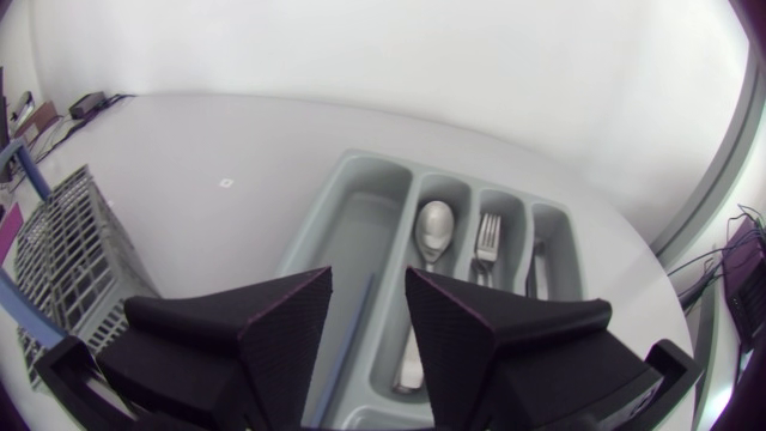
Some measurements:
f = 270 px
- In the real world, how long is the spoon at (435, 225)? In m, please. Return JSON.
- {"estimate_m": 0.067}
- please estimate depth for the spoon at (435, 225)
In m, please. Return JSON.
- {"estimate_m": 0.283}
- distance camera the organizer at (354, 237)
In m, please. Return JSON.
- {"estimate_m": 0.291}
